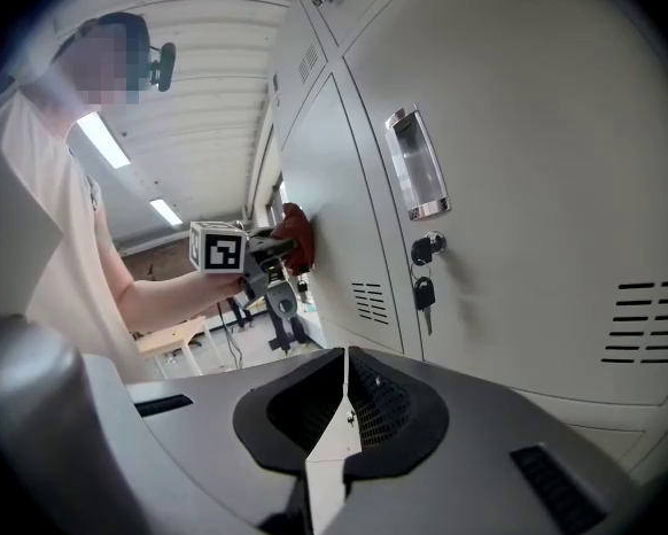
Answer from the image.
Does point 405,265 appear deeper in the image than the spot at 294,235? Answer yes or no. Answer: No.
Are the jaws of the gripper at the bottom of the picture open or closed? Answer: They look closed.
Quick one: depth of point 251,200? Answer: 317.6 centimetres.
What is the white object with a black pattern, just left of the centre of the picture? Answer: It is a cube-shaped marker with a black-and-white square code on its face.
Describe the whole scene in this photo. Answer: A gripper is in front of a bank of pale grey metal lockers, one of which has keys hanging from its lock. On the left, a person in a white top holds a device with a black-and-white marker cube and a reddish item at its far end. Behind them is a room with ceiling lights and a light wooden table.
